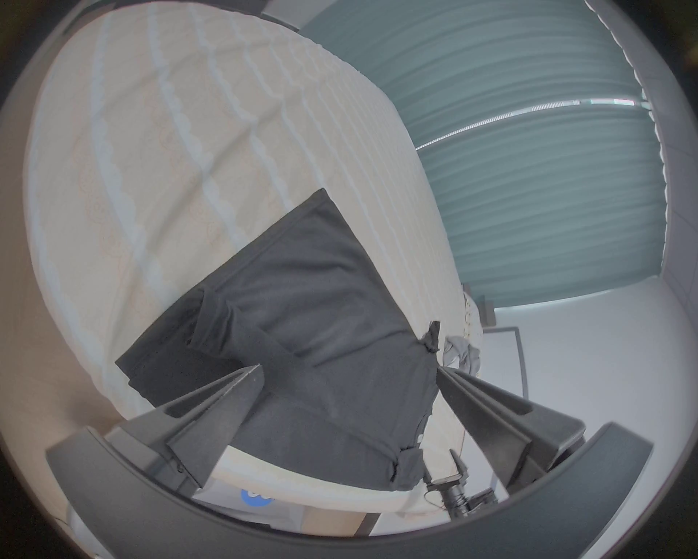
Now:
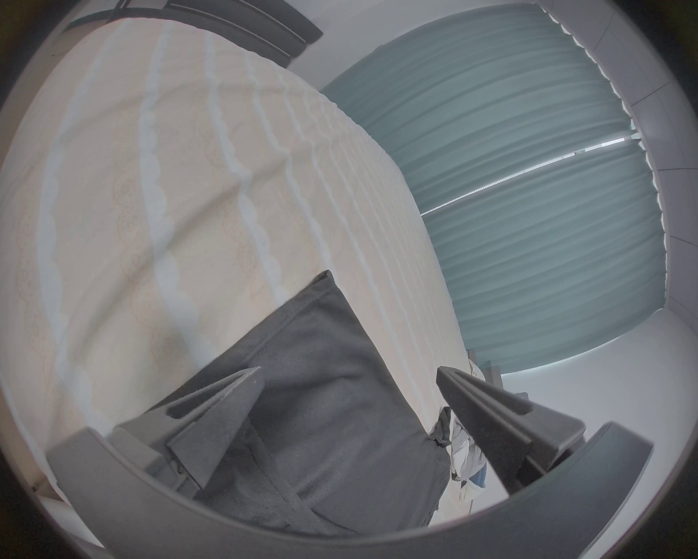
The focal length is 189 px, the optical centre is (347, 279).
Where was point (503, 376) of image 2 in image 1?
[496, 310]
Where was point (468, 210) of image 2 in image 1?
[465, 145]
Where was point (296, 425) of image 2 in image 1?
[305, 294]
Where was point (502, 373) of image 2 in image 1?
[496, 308]
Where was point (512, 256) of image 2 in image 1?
[509, 194]
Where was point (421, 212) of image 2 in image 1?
[417, 145]
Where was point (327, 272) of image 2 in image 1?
[322, 189]
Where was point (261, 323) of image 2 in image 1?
[277, 222]
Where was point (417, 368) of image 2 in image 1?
[405, 279]
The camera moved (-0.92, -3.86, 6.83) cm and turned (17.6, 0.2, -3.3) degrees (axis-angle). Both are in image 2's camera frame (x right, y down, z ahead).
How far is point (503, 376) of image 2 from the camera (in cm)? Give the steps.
In image 1: (496, 310)
Lens distortion: too large to triangulate
Depth ≈ 143.5 cm
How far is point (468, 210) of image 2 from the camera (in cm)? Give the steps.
In image 1: (465, 145)
Lens distortion: too large to triangulate
Depth ≈ 121.5 cm
